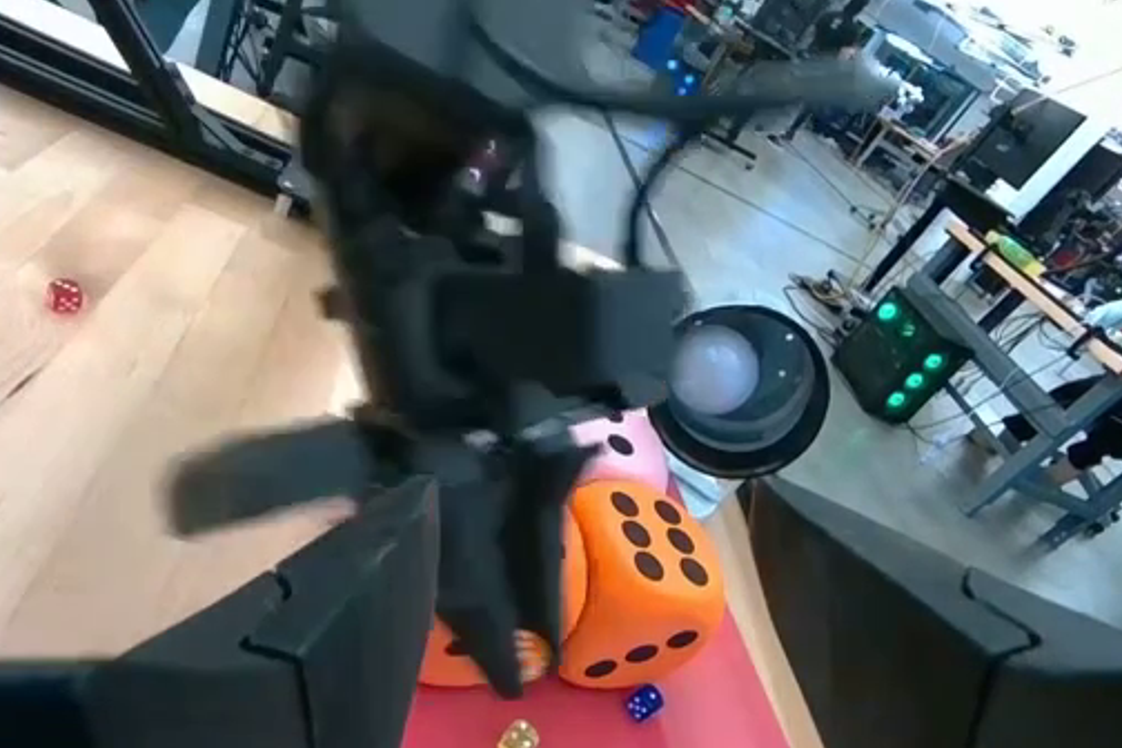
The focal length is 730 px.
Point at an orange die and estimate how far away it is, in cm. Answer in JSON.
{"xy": [653, 613], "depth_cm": 33.6}
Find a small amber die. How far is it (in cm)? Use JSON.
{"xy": [519, 742], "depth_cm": 32.8}
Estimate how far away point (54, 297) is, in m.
0.404
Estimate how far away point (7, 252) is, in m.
0.416
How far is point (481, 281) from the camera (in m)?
0.199
